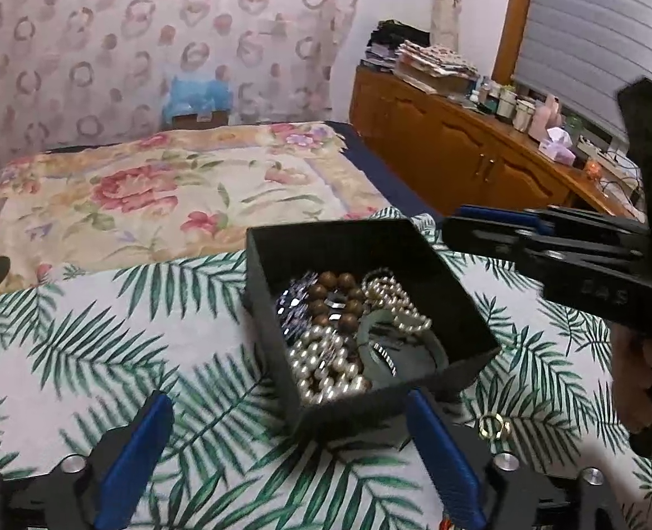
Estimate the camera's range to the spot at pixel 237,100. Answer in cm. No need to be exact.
180
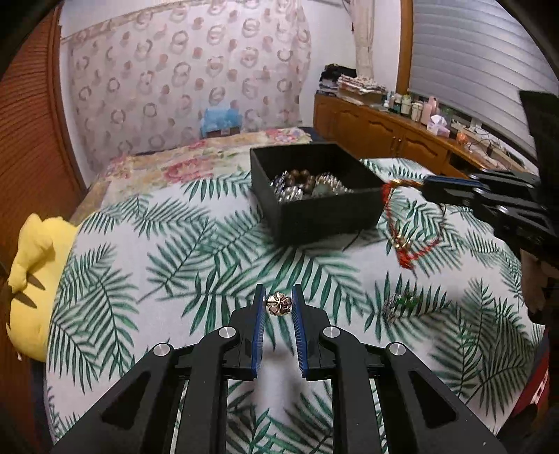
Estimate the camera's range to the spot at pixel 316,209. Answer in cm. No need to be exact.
19
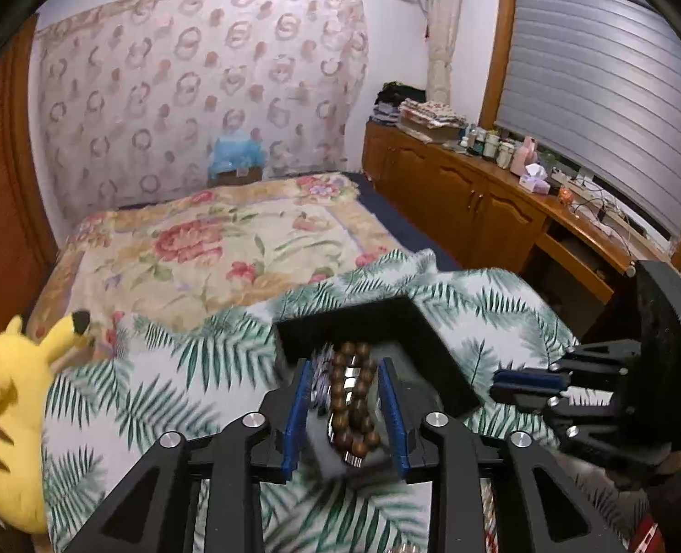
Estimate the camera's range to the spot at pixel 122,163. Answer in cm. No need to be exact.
132
